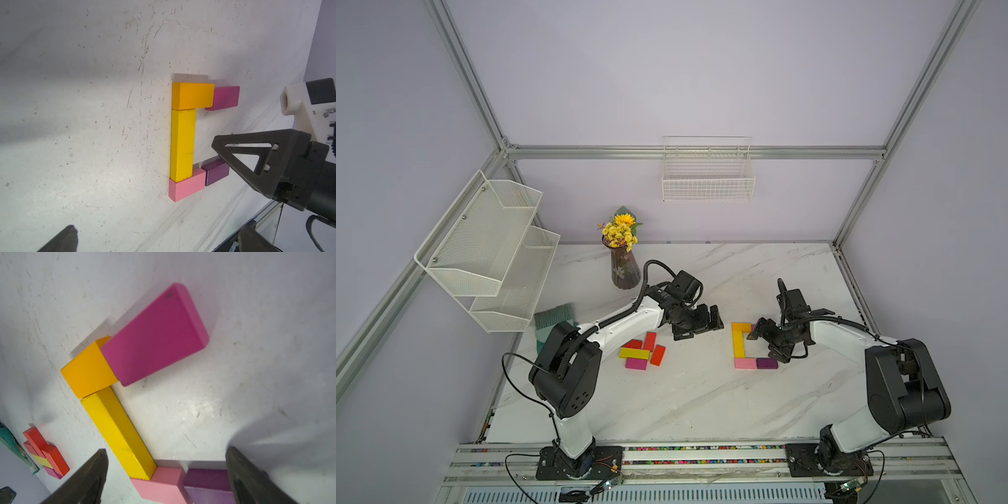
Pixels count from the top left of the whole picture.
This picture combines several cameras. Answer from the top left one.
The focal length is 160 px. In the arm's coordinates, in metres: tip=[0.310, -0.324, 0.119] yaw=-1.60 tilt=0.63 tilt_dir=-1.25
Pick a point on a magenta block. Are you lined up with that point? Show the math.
Magenta block: at (225, 98)
Where the gripper would land, going straight down: (106, 171)
Gap right in the picture ~ 0.171 m
Gap up in the picture ~ 0.070 m
Picture right, in the arm's axes = (cos(yaw), sin(yaw)) = (cos(-1.60), sin(-1.60)) = (-0.029, -1.000)
Picture up, in the arm's axes = (-sin(yaw), cos(yaw)) = (1.000, -0.029)
Move = gap right * picture right + gap up * picture up = 0.171 * (-0.029, -1.000) + 0.070 * (1.000, -0.029) = (0.065, -0.173) m
New position = tip + move = (0.310, -0.324) + (0.065, -0.173) = (0.375, -0.497) m
Length of the move = sqrt(0.065**2 + (-0.173)**2) = 0.185 m
Lined up (within 0.02 m)? 0.185 >= 0.02, so no
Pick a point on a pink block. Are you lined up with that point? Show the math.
Pink block: at (187, 186)
Where the gripper would land, going straight down: (106, 171)
Gap right in the picture ~ 0.106 m
Gap up in the picture ~ -0.045 m
Picture right, in the arm's axes = (cos(yaw), sin(yaw)) = (cos(-1.60), sin(-1.60)) = (-0.029, -1.000)
Picture up, in the arm's axes = (-sin(yaw), cos(yaw)) = (1.000, -0.029)
Move = gap right * picture right + gap up * picture up = 0.106 * (-0.029, -1.000) + (-0.045) * (1.000, -0.029) = (-0.048, -0.105) m
New position = tip + move = (0.310, -0.324) + (-0.048, -0.105) = (0.262, -0.429) m
Length of the move = sqrt((-0.048)**2 + (-0.105)**2) = 0.115 m
Lined up (within 0.02 m)? 0.115 >= 0.02, so no
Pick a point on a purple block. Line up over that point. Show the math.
Purple block: at (216, 171)
Where the gripper would land, going straight down: (106, 171)
Gap right in the picture ~ 0.173 m
Gap up in the picture ~ -0.041 m
Picture right, in the arm's axes = (cos(yaw), sin(yaw)) = (cos(-1.60), sin(-1.60)) = (-0.029, -1.000)
Picture up, in the arm's axes = (-sin(yaw), cos(yaw)) = (1.000, -0.029)
Move = gap right * picture right + gap up * picture up = 0.173 * (-0.029, -1.000) + (-0.041) * (1.000, -0.029) = (-0.046, -0.172) m
New position = tip + move = (0.310, -0.324) + (-0.046, -0.172) = (0.264, -0.496) m
Length of the move = sqrt((-0.046)**2 + (-0.172)**2) = 0.178 m
Lined up before moving (within 0.02 m)? 0.178 >= 0.02, so no
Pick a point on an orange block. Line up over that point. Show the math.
Orange block: at (192, 96)
Where the gripper would land, going straight down: (106, 171)
Gap right in the picture ~ 0.105 m
Gap up in the picture ~ 0.072 m
Picture right, in the arm's axes = (cos(yaw), sin(yaw)) = (cos(-1.60), sin(-1.60)) = (-0.029, -1.000)
Picture up, in the arm's axes = (-sin(yaw), cos(yaw)) = (1.000, -0.029)
Move = gap right * picture right + gap up * picture up = 0.105 * (-0.029, -1.000) + 0.072 * (1.000, -0.029) = (0.069, -0.107) m
New position = tip + move = (0.310, -0.324) + (0.069, -0.107) = (0.379, -0.431) m
Length of the move = sqrt(0.069**2 + (-0.107)**2) = 0.127 m
Lined up before moving (within 0.02 m)? 0.127 >= 0.02, so no
